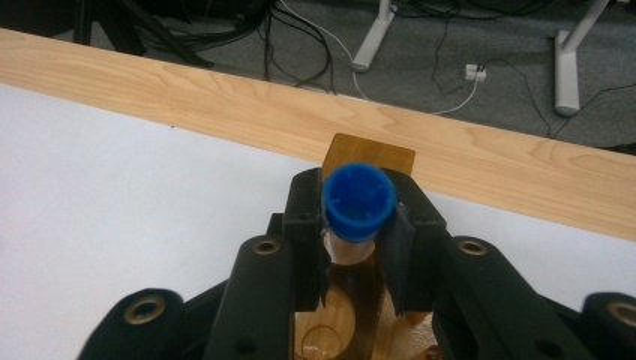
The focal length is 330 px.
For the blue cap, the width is 1.9 cm.
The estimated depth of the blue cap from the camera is 8.6 cm.
